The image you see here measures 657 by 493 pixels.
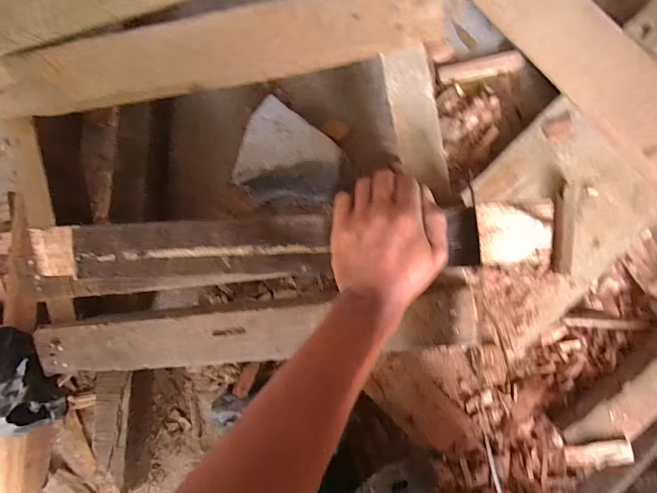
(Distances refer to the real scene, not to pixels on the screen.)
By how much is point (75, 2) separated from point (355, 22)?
0.936 feet

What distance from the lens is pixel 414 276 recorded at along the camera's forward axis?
12.03 inches

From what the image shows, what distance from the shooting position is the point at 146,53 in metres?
0.394

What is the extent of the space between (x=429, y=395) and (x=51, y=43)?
0.582 m

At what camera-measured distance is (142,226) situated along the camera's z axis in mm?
388

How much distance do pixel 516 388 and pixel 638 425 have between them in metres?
0.131

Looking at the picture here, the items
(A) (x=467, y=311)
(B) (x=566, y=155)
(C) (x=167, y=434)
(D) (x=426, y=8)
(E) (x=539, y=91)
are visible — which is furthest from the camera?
(C) (x=167, y=434)

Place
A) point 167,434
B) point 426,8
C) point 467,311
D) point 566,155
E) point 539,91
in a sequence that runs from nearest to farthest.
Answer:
point 426,8, point 467,311, point 566,155, point 539,91, point 167,434

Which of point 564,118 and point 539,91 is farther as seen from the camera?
point 539,91

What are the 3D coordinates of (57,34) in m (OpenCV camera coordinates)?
(-0.282, -0.221, 0.399)

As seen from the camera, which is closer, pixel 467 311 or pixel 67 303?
pixel 467 311

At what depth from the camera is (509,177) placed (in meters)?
0.443

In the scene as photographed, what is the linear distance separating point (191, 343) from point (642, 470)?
563 mm

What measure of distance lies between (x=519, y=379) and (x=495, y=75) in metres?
0.404

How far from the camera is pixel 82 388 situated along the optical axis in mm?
592

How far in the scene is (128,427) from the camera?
505 mm

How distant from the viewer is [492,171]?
0.448 meters

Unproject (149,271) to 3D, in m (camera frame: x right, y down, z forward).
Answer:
(-0.188, 0.027, 0.394)

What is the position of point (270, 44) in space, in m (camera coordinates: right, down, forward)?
(-0.056, -0.200, 0.366)

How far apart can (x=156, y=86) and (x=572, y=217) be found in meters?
0.491

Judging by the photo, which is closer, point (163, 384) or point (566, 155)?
point (566, 155)

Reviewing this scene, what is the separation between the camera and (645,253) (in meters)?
0.426

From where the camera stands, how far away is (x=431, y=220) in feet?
1.015
